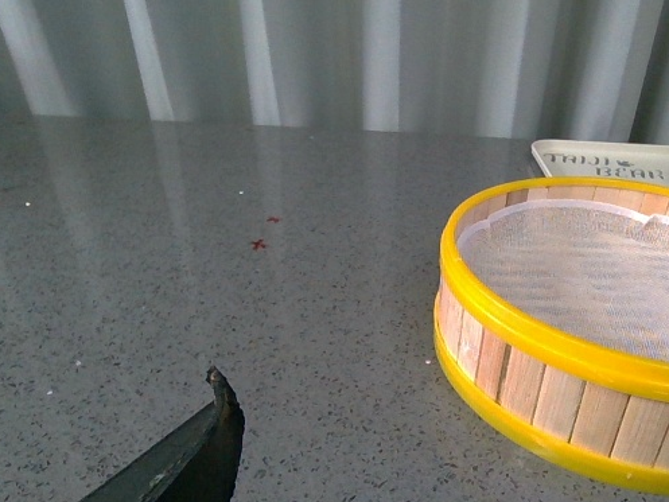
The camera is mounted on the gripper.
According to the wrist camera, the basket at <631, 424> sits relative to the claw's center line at 8.3cm down.
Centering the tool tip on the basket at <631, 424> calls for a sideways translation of 8.0cm to the right.
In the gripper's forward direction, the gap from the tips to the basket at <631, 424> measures 8.5cm.
